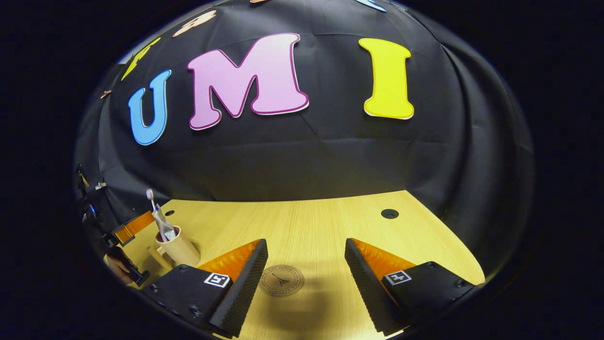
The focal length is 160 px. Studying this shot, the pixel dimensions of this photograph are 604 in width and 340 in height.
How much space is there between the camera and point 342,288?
189 millimetres

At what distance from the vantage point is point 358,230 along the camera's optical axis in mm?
348

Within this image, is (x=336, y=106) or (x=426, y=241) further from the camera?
(x=336, y=106)

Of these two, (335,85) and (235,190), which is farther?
(235,190)

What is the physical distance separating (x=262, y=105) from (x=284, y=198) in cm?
35.6

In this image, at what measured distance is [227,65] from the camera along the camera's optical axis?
1.018 feet

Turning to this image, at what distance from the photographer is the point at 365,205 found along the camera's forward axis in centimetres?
46.2

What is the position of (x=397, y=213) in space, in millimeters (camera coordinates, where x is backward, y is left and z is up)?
(-383, -280, -142)

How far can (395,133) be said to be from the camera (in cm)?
40.8

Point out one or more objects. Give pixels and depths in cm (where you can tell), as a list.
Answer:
- round coaster (281, 280): 22.2 cm
- wooden worktop (322, 223): 40.4 cm
- cup (179, 250)
- toothbrush (151, 198)

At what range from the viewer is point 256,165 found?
18.71 inches

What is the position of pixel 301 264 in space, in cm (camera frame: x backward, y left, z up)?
(-26.4, 0.1, -21.6)

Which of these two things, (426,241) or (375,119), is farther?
(375,119)

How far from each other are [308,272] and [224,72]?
590 millimetres

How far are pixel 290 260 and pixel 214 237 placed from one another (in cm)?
23.7

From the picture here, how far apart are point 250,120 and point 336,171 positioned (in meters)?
0.312

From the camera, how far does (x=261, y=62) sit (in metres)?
0.317

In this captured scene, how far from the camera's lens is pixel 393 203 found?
1.441ft
